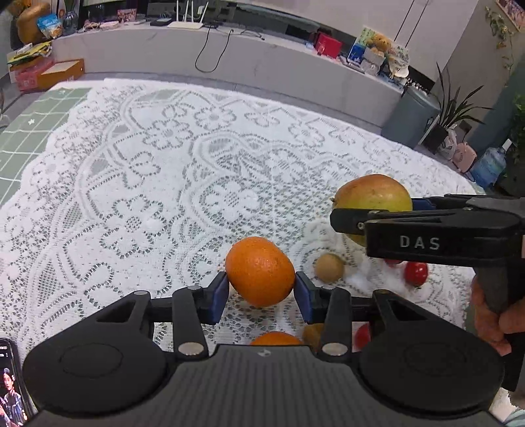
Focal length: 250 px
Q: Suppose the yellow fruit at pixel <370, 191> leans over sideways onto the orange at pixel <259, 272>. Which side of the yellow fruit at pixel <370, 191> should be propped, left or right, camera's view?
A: Left
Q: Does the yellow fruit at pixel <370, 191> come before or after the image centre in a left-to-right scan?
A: After
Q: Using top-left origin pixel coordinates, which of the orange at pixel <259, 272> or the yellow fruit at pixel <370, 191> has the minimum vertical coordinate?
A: The yellow fruit
